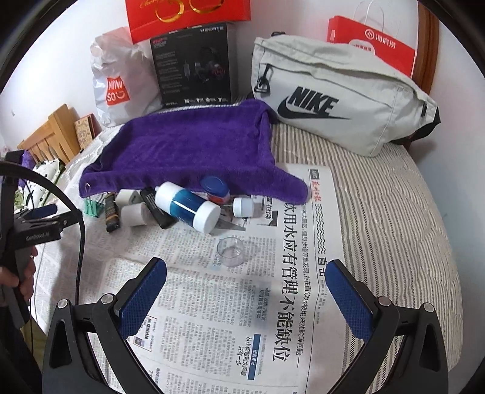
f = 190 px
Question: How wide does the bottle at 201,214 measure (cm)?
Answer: It's about 3.3 cm across.

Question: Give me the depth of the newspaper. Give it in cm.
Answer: The camera is 14.7 cm from the newspaper.

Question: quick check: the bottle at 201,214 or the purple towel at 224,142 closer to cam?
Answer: Pretty sure it's the bottle.

